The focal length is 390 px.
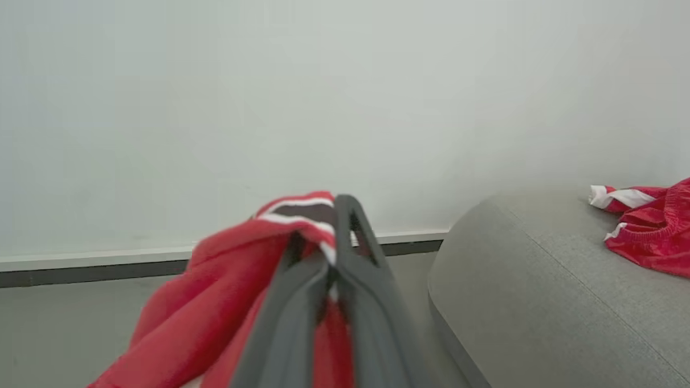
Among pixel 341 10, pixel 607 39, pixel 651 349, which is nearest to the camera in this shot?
pixel 651 349

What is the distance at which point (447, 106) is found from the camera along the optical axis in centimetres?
83.1

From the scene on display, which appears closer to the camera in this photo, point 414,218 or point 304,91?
point 304,91

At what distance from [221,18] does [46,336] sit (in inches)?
23.62

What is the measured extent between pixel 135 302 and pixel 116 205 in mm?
192

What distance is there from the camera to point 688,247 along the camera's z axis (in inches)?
20.17

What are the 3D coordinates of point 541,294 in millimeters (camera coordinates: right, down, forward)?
(271, 138, 557)

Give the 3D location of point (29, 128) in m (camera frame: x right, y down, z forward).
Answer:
(-0.486, -0.100, 0.564)

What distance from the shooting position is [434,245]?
41.17 inches

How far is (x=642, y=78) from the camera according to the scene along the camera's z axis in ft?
3.280

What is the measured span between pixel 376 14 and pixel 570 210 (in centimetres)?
45.4

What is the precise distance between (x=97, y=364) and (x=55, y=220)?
0.845 feet

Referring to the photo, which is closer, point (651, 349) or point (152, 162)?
point (651, 349)

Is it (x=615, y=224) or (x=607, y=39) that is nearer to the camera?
(x=615, y=224)

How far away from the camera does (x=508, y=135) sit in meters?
0.941

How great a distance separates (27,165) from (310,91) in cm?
48.3

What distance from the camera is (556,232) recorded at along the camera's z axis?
1.956 feet

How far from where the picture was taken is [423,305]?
34.64 inches

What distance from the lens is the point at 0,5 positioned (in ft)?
1.542

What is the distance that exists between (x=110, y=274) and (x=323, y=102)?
0.535 metres

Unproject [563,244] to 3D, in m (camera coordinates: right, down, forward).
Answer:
(0.313, 0.072, 0.578)

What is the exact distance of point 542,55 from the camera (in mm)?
846

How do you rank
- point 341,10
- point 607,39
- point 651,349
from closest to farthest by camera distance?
point 651,349, point 341,10, point 607,39
